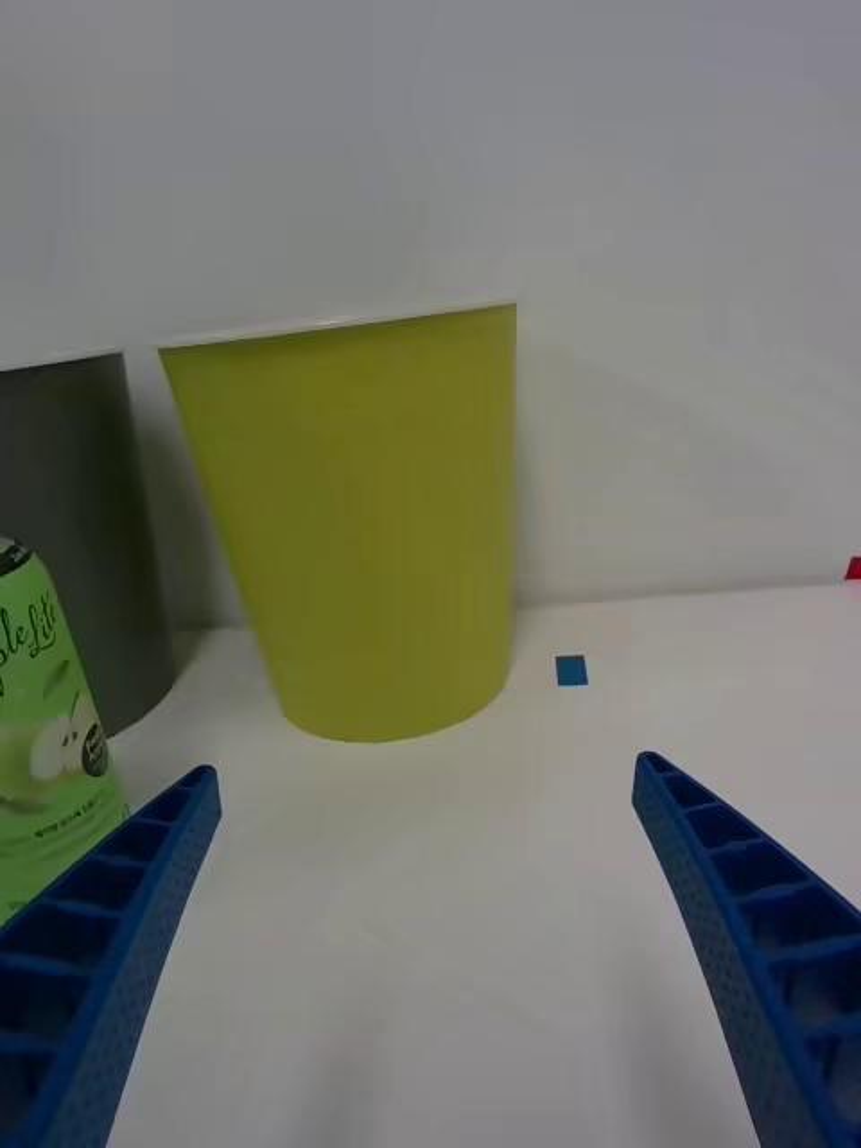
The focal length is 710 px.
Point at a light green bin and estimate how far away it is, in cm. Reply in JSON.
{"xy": [368, 522], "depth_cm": 35.1}
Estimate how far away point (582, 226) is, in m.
0.45
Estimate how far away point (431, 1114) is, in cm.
22.1
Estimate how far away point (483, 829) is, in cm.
33.6
